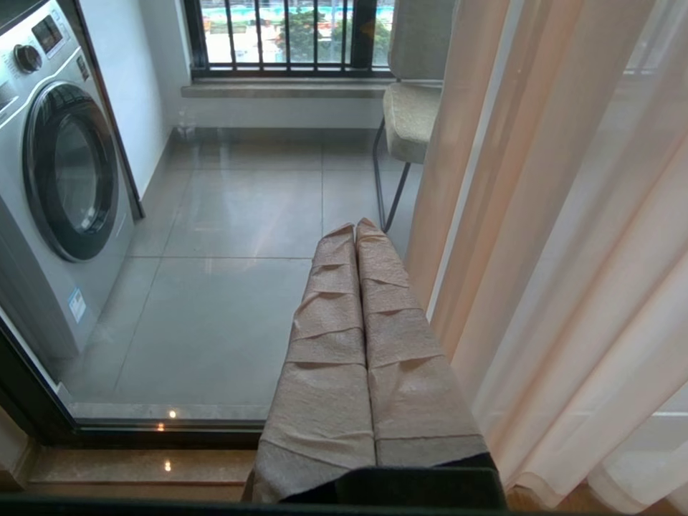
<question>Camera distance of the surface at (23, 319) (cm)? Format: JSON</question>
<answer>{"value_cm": 108.9}</answer>
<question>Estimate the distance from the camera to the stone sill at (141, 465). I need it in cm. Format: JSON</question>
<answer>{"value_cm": 106.3}</answer>
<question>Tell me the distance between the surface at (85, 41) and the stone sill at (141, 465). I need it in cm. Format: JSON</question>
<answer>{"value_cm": 109.8}</answer>
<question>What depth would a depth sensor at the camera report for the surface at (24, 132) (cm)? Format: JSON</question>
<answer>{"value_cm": 94.4}</answer>
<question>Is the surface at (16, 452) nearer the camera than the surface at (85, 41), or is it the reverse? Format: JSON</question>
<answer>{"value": "surface at (16, 452)"}</answer>
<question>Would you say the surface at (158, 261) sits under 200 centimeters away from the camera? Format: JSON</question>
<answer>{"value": true}</answer>
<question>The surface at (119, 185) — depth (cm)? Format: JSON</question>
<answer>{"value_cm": 139.4}</answer>
